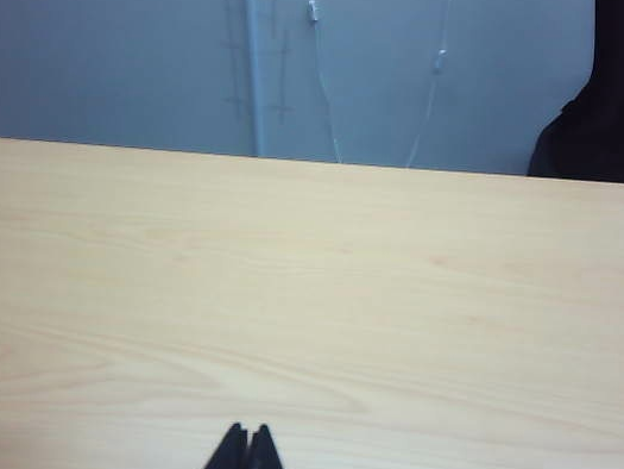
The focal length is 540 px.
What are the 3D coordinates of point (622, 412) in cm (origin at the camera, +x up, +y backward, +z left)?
(-12.7, -39.2, -22.2)

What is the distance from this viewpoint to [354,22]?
176.8cm

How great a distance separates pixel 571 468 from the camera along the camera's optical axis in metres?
0.356

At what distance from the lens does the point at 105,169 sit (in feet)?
2.271

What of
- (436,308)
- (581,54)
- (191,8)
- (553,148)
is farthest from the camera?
(191,8)

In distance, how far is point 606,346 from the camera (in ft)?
1.460

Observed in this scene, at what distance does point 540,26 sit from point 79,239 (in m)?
1.586

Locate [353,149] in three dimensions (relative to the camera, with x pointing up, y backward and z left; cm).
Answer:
(31.7, -201.6, -15.5)

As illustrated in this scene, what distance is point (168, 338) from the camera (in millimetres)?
449

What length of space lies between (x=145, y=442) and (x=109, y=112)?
1.955 meters

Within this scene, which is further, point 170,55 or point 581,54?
point 170,55

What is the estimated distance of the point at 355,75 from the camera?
186.3 centimetres

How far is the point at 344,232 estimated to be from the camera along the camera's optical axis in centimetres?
57.7

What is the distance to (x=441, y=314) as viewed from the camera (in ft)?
1.553

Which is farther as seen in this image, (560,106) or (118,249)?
(560,106)

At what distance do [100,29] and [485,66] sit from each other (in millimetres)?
1332

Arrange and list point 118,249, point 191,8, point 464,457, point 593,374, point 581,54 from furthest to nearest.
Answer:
point 191,8 > point 581,54 > point 118,249 > point 593,374 > point 464,457

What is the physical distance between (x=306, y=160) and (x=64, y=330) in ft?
5.491

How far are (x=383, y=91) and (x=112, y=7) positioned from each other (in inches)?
38.57

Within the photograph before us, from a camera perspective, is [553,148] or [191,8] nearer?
[553,148]

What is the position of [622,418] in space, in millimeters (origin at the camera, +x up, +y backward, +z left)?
(-130, -388, -220)

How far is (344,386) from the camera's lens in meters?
0.410

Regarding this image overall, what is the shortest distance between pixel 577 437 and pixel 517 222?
0.272 m
